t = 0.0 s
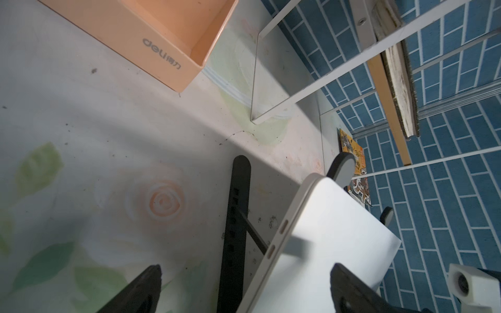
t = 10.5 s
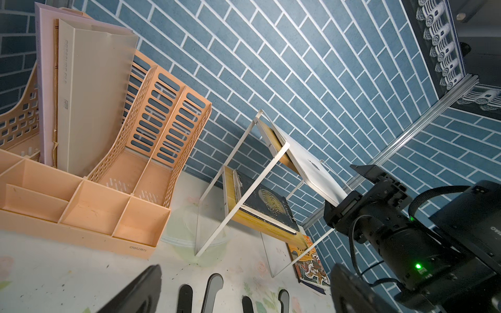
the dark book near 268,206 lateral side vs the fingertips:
Right.
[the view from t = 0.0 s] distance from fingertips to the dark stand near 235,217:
4 inches.
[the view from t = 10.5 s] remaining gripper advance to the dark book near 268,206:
12 inches.
